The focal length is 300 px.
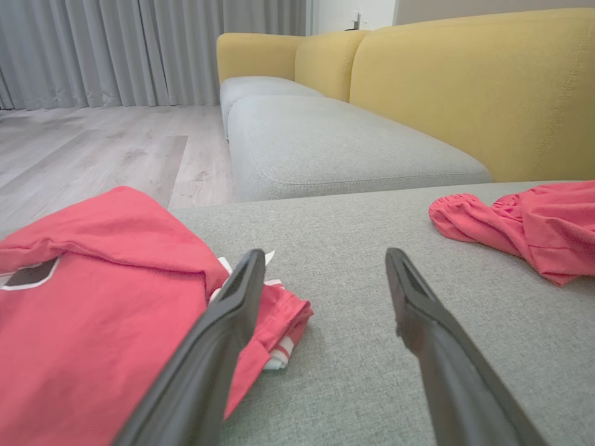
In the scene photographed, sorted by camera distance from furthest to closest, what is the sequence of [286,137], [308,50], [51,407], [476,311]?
1. [308,50]
2. [286,137]
3. [476,311]
4. [51,407]

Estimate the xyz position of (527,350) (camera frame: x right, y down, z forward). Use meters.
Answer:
(0.149, 0.082, 0.176)

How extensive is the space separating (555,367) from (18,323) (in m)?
0.309

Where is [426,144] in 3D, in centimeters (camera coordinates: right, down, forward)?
(31.7, -19.3, 72.3)

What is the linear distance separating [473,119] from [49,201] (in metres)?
1.538

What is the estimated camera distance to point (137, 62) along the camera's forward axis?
306.9cm

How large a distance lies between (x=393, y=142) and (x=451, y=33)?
17.91 inches

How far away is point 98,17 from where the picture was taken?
2850 mm

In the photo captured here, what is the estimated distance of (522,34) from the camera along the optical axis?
63.6 centimetres

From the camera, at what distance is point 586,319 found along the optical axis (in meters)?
0.194

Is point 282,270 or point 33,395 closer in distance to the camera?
point 33,395

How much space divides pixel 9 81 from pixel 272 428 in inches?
158.54

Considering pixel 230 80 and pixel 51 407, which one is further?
pixel 230 80

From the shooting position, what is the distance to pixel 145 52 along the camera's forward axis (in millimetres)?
3048

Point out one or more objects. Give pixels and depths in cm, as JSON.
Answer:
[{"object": "floor", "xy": [83, 148], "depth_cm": 189.4}]

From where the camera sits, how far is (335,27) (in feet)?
8.049

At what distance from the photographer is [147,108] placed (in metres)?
3.081

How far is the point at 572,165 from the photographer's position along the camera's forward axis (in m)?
0.624
